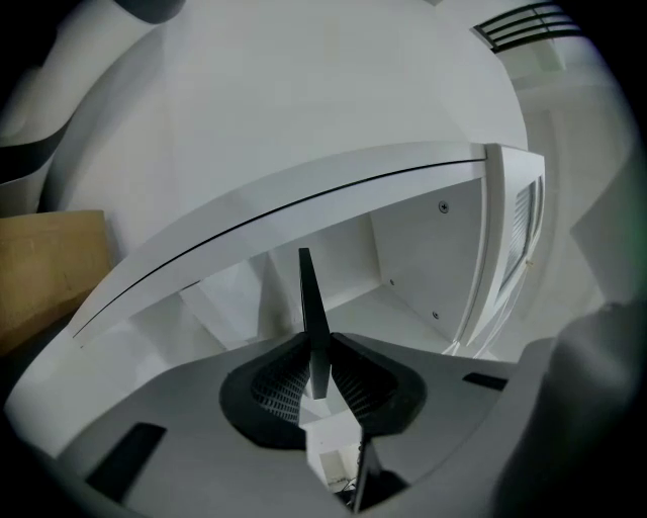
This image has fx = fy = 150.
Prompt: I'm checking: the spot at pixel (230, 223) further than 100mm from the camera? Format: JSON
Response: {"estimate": false}

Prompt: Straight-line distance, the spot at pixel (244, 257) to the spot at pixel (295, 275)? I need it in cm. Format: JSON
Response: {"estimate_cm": 25.5}

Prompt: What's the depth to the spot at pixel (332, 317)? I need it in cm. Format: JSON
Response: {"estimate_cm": 34.7}

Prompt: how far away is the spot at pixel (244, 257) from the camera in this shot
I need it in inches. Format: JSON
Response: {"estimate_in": 2.9}

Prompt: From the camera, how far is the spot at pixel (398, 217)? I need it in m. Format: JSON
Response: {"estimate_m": 0.228}

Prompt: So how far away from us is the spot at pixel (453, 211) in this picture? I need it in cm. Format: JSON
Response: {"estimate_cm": 13.4}

